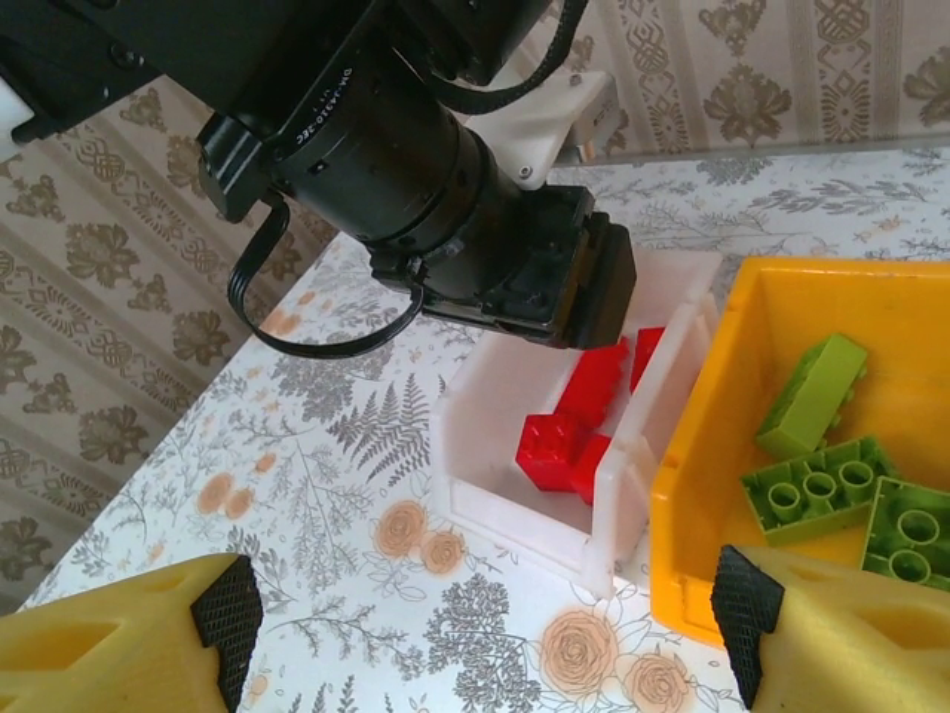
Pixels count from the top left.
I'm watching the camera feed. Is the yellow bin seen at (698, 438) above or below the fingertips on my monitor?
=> Above.
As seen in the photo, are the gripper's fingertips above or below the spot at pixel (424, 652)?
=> Above.
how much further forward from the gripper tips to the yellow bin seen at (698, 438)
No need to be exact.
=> 14 cm forward.
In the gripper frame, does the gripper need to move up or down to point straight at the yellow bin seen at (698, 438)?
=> Down.
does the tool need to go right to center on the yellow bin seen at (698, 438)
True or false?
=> True.
